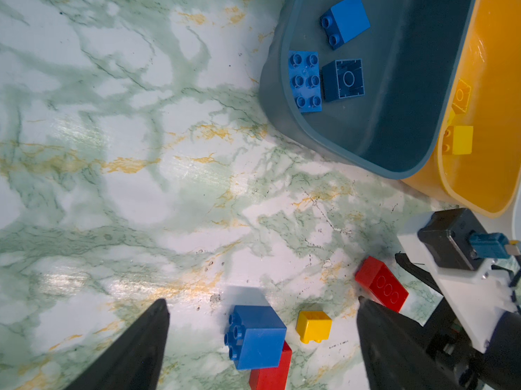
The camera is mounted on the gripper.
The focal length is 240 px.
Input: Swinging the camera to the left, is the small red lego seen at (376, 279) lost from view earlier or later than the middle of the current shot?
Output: earlier
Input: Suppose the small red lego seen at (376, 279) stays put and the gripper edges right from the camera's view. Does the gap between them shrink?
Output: yes
